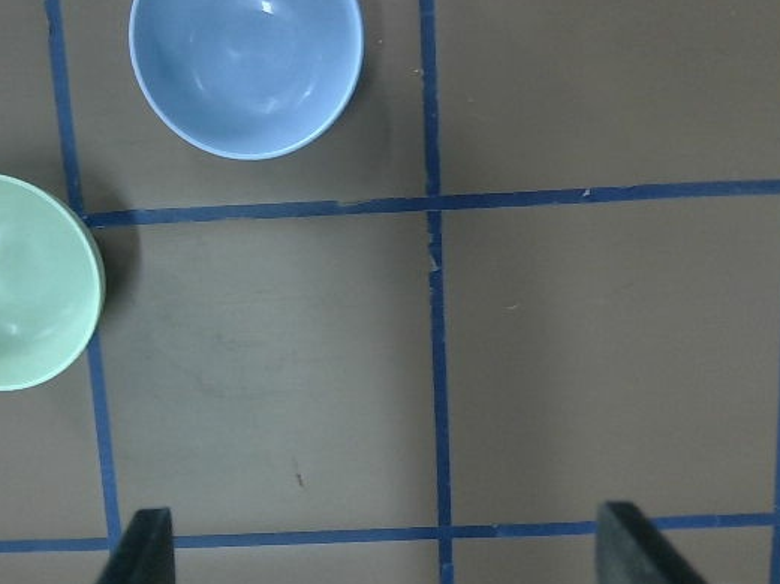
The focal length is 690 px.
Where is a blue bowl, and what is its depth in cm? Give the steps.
Position in the image: (247, 15)
Edges: (129, 37), (361, 37)
Size in the image = 361 - 129 = 232 px
Real size: about 13.4 cm
Depth = focal length * real size / size in the image = 690 * 13.4 / 232 = 39.9 cm
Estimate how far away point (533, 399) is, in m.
0.485
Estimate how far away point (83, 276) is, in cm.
46.1
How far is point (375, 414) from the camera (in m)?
0.490
